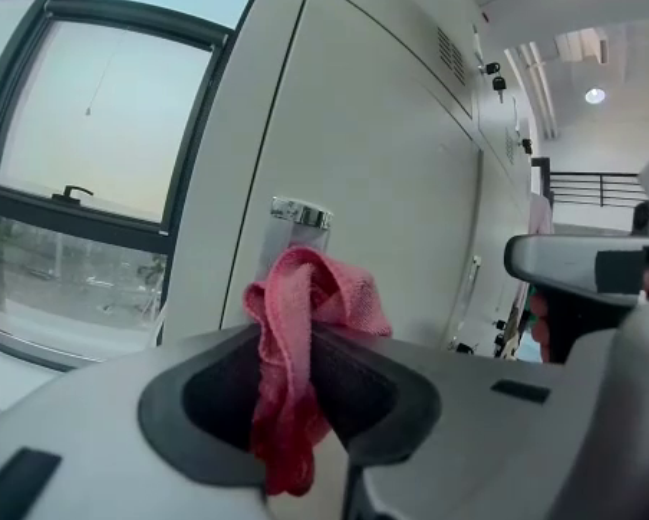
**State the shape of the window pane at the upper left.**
It is roughly rectangular, appearing tilted in the view.

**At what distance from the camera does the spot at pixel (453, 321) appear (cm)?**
29.3

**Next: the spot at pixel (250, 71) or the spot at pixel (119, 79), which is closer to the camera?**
spot at pixel (250, 71)

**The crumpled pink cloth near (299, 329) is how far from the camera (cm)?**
9.7

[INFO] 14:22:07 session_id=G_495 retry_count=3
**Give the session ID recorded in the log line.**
G_495

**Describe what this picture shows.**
A gripper holds a damp-looking pink cloth in front of pale lockers or cabinets, with a dark-framed window on the left and another gripper-like device partly visible on the right.

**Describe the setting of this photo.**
It is an indoor space with a wall of pale cabinets beside a window.

